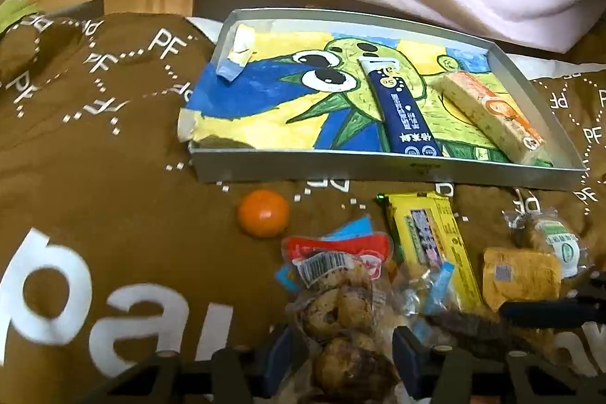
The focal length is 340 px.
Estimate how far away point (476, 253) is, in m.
0.24
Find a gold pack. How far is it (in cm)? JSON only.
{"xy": [519, 277], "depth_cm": 21.5}
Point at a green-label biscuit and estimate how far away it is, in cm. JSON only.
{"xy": [552, 240], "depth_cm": 22.5}
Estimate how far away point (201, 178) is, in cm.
22.1
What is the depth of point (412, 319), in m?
0.19
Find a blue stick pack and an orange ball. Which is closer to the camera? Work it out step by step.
Blue stick pack: pixel (399, 115), depth ≈ 28.3 cm
Orange ball: pixel (262, 213), depth ≈ 20.4 cm
Depths: 20.4 < 28.3
Answer: orange ball
